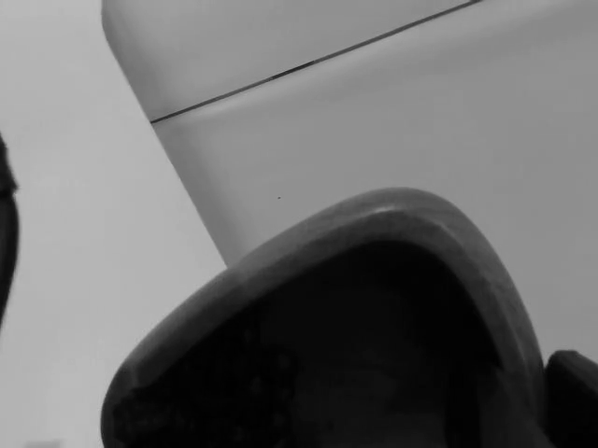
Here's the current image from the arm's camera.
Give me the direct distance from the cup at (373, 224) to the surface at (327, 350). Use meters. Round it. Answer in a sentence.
It comes to 0.03 m.
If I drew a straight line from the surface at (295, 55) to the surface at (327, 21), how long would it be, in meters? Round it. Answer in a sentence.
It comes to 0.04 m.
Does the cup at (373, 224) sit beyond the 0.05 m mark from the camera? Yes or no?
yes
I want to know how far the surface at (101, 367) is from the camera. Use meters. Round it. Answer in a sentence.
It's 0.45 m away.
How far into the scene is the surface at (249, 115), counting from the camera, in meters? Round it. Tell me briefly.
0.54 m from the camera.
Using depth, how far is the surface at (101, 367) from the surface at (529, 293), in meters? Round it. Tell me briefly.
Best guess: 0.38 m.
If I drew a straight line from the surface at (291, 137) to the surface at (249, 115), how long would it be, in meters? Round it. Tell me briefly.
Around 0.05 m.
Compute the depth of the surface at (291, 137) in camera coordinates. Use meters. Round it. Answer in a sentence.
It's about 0.53 m away.
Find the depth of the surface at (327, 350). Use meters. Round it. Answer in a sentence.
I'd say 0.12 m.
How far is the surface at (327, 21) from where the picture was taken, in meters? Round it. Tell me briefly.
0.46 m from the camera.
